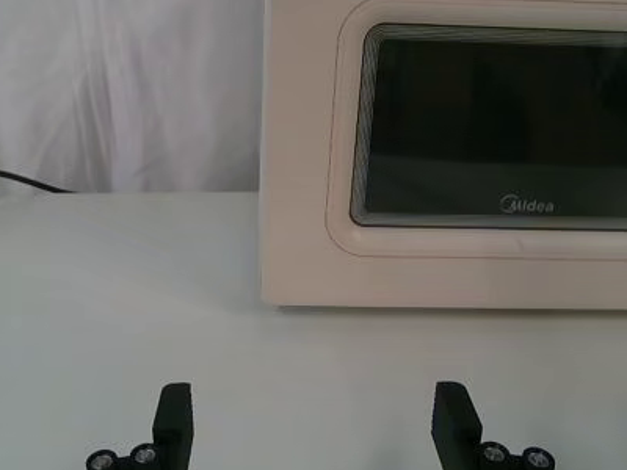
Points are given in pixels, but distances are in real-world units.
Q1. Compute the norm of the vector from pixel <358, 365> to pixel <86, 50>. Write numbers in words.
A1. Forty-three centimetres.

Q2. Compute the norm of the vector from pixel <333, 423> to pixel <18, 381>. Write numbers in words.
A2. Eighteen centimetres.

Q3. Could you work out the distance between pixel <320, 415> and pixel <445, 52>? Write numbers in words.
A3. Twenty-one centimetres.

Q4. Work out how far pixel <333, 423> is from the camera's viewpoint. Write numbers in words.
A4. Thirty-four centimetres.

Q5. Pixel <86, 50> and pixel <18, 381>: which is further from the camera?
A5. Pixel <86, 50>.

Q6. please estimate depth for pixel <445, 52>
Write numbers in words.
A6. Thirty-five centimetres.

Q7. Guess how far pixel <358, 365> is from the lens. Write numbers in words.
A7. Thirty-eight centimetres.

